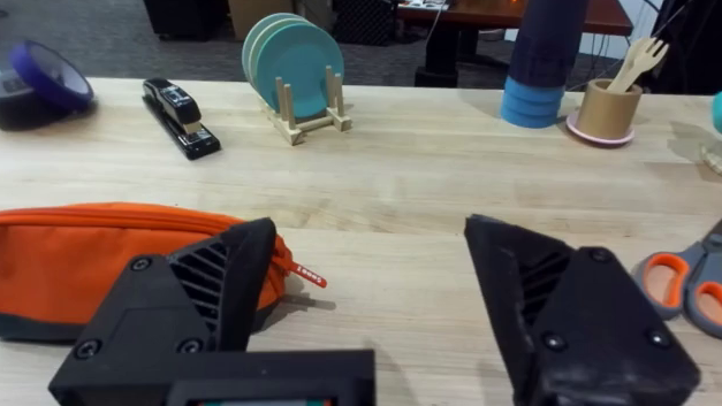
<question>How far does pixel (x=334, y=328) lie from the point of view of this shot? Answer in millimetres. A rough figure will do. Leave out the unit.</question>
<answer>324</answer>
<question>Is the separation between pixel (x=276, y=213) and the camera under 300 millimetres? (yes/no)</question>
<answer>no</answer>
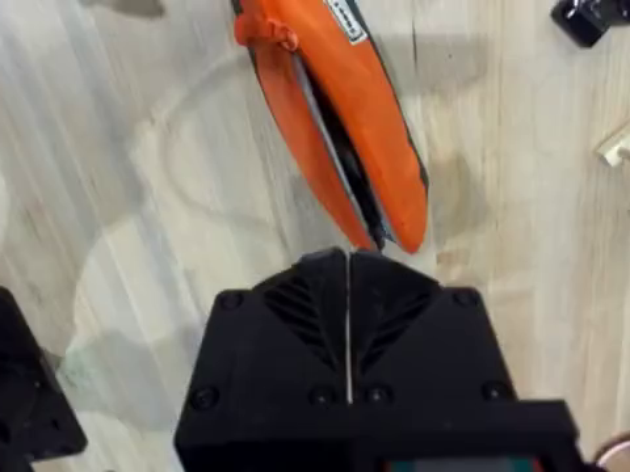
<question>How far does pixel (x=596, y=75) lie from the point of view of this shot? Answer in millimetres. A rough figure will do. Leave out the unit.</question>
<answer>367</answer>
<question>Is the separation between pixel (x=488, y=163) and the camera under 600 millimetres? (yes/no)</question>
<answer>yes</answer>
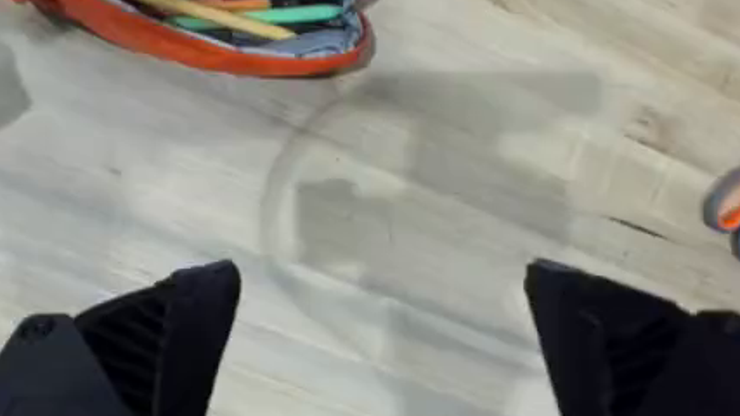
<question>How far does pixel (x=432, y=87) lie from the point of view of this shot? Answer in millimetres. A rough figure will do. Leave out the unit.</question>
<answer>456</answer>
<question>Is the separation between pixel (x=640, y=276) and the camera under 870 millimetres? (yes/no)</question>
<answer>yes</answer>
